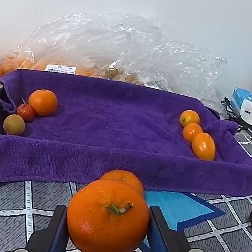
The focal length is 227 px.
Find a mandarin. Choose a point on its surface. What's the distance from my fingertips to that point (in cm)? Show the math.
Where the fingertips would meet: pixel (107, 212), depth ~ 13.1 cm
Mandarin: pixel (108, 220), depth ~ 9.4 cm
Ahead = object depth - fingertip depth = 9.4 - 13.1 = -3.7 cm
Right of the fingertips ~ 0.0 cm
Down from the fingertips ~ -0.6 cm
Total distance = sqrt(ahead**2 + right**2 + down**2) = sqrt((-3.7)**2 + 0.0**2 + (-0.6)**2) = 3.7 cm
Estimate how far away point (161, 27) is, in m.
0.466
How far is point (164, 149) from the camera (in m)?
0.282
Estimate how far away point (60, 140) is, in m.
0.251
